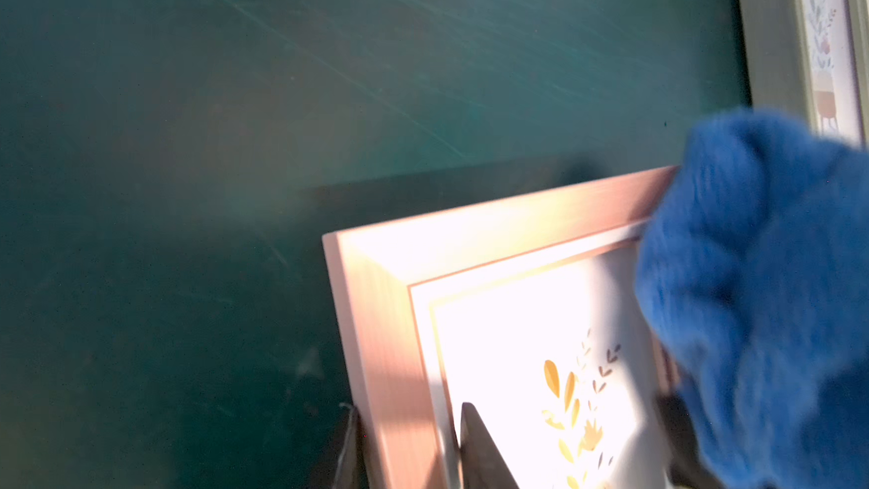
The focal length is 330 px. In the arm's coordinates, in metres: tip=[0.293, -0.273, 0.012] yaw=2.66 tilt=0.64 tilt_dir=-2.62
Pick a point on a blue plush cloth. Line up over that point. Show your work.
Blue plush cloth: at (763, 275)
Going straight down, the gripper lands at: (410, 395)
Error right in the picture ≈ 0.099 m
Error up in the picture ≈ 0.030 m
Picture right, in the arm's axes = (cos(yaw), sin(yaw)) = (cos(2.66), sin(2.66)) = (-0.886, 0.463)
Picture up, in the arm's axes = (-sin(yaw), cos(yaw)) = (-0.463, -0.886)
Move = error right * picture right + error up * picture up = 0.099 * (-0.886, 0.463) + 0.030 * (-0.463, -0.886) = (-0.102, 0.019) m
New position = tip + move = (0.293, -0.273) + (-0.102, 0.019) = (0.191, -0.254) m
Distance to move = sqrt((-0.102)^2 + 0.019^2) = 0.104 m
Already lined up (within 0.02 m)? 0.104 >= 0.02, so no
